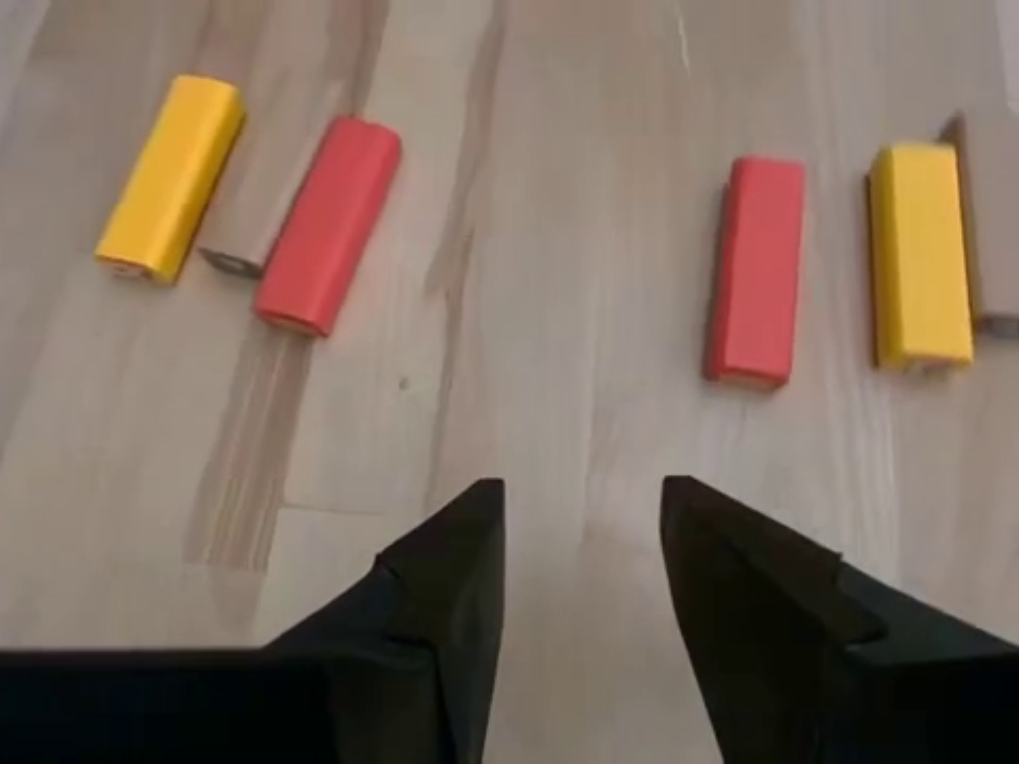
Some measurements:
Would pulling the yellow block located at x=158, y=213 toward the red block located at x=340, y=200 mean dragging it to the left in the image?
(a) yes
(b) no
(b)
In the camera's view, should the gripper head right or left to get from the yellow block located at x=158, y=213 to the red block located at x=340, y=200?
(a) left
(b) right
(b)
